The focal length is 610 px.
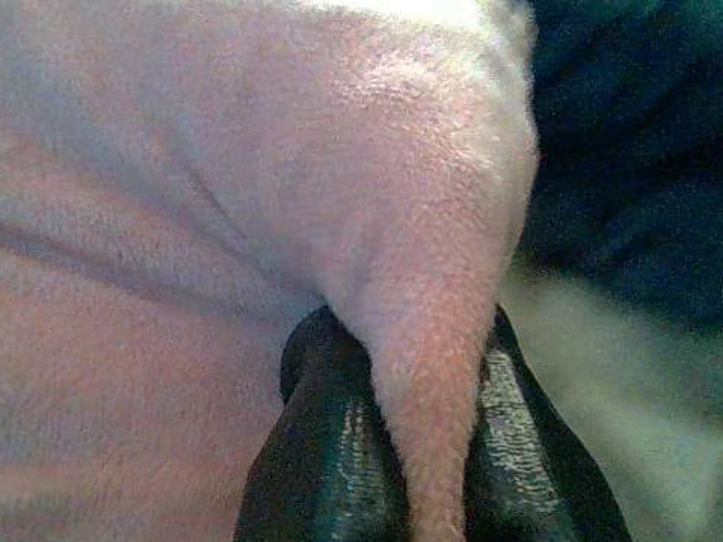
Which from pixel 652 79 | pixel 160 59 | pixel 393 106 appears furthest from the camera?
pixel 652 79

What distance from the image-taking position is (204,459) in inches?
3.49

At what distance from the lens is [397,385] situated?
0.204 ft

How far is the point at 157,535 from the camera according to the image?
0.08 metres

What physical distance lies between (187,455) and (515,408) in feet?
0.17

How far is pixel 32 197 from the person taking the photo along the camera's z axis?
10.4cm

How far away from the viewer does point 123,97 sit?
0.338ft

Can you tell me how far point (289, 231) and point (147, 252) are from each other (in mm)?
30

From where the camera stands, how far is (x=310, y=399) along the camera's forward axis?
6.4 cm

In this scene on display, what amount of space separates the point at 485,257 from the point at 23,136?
0.277ft

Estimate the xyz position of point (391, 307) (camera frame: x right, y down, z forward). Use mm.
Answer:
(3, 4, 66)

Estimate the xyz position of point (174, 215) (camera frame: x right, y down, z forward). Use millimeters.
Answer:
(-31, -9, 101)

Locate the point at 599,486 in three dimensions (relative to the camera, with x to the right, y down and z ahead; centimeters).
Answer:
(2.4, 2.2, 6.1)

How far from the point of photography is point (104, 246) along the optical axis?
102mm

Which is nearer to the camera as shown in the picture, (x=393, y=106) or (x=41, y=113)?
(x=393, y=106)

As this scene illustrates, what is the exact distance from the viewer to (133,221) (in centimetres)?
10.2

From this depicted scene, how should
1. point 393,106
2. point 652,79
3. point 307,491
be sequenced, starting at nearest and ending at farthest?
point 307,491
point 393,106
point 652,79

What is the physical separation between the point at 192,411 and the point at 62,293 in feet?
0.10

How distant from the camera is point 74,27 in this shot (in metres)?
0.11

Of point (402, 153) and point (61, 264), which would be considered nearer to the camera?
point (402, 153)

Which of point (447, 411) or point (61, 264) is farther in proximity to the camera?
point (61, 264)
